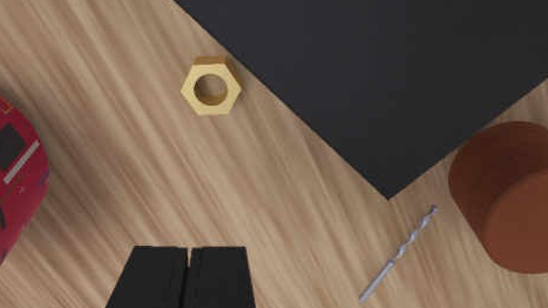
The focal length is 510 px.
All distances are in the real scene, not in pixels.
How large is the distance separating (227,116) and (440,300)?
14.1 centimetres

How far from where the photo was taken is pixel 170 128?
202 millimetres

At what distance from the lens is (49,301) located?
243 millimetres

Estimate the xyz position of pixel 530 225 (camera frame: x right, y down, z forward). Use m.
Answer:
(0.091, 0.025, 0.183)

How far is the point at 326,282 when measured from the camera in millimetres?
243

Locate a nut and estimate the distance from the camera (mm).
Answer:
[205, 100], 191 mm

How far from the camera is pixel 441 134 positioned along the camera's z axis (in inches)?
3.99

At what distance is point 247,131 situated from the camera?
0.20 metres

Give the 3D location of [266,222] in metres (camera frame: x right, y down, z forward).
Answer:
(-0.003, 0.030, 0.226)

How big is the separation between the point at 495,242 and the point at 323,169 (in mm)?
70

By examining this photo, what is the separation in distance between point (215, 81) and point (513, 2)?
4.81 inches

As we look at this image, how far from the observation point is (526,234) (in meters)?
0.18

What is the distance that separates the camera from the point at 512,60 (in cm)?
9.5

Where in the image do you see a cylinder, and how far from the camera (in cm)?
[530, 198], 17.7 cm

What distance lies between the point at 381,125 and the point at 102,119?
134 millimetres

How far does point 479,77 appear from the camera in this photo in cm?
9.6
